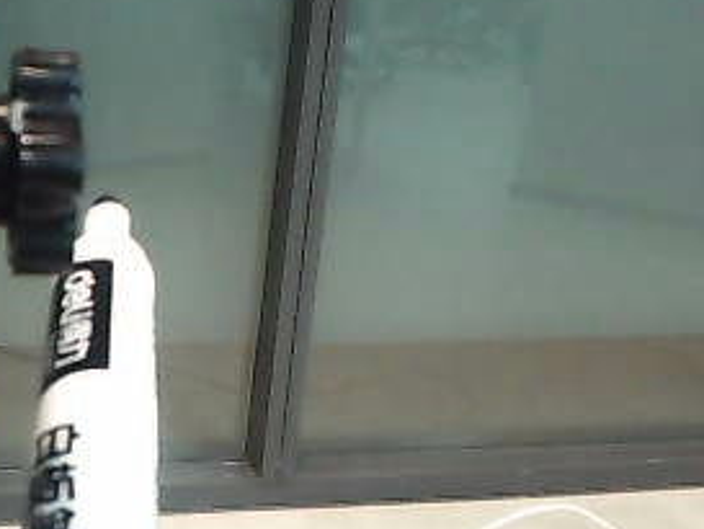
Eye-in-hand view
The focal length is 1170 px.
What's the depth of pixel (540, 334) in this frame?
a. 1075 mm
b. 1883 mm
b. 1883 mm
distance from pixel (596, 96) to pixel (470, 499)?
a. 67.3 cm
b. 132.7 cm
a. 67.3 cm
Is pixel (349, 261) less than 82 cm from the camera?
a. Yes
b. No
b. No
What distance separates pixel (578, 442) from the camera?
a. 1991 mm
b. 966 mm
a. 1991 mm
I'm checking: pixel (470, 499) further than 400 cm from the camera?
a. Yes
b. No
b. No
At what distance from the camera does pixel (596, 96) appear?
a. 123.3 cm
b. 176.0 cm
b. 176.0 cm
